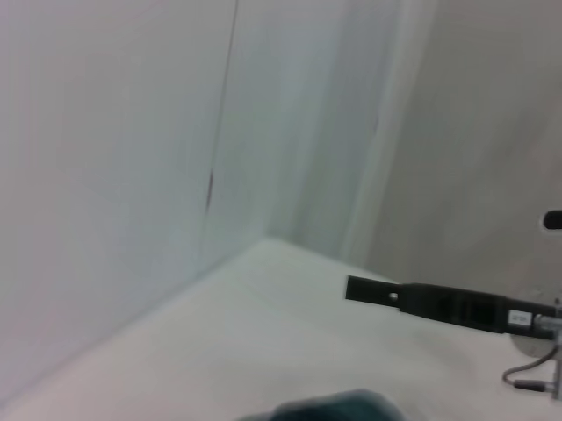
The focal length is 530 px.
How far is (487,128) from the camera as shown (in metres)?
1.40

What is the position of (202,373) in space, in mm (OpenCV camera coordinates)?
(-73, 161, 539)

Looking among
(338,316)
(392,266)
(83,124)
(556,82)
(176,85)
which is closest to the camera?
(83,124)

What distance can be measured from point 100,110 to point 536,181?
126.4cm

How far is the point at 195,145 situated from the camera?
58.6 cm

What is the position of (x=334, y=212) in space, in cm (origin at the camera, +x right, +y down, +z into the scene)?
(12.8, 0.0, 117.2)

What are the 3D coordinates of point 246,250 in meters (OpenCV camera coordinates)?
(-0.045, 0.058, 0.818)

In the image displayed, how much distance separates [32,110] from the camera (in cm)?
38.1

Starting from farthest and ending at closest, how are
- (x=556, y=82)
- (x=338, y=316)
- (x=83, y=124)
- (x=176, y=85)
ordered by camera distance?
(x=556, y=82)
(x=338, y=316)
(x=176, y=85)
(x=83, y=124)

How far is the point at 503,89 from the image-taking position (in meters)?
1.37

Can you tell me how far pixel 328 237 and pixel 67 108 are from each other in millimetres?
850

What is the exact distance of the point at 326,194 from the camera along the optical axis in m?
1.09

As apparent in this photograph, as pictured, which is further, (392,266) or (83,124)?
(392,266)

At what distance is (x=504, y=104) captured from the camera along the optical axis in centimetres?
137.7

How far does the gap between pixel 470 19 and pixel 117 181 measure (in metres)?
1.15

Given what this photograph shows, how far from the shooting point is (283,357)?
590mm

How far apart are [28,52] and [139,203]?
200 mm

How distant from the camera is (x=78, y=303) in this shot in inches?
19.88

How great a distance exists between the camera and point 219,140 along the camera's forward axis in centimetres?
63.3

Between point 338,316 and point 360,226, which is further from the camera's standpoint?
point 360,226

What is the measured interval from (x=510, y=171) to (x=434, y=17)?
44.5cm

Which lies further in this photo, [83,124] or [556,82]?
[556,82]

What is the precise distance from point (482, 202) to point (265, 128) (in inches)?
36.54
